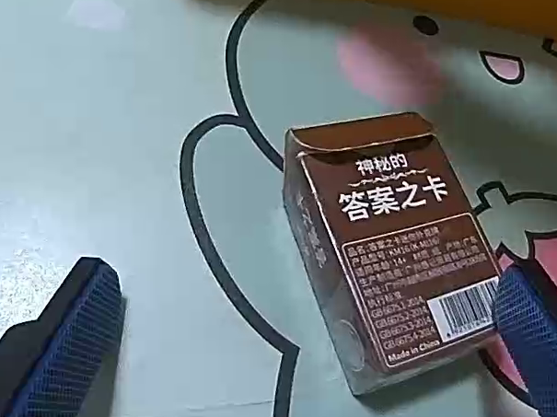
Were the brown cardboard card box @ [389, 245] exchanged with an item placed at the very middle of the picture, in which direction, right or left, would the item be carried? right
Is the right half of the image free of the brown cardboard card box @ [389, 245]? no
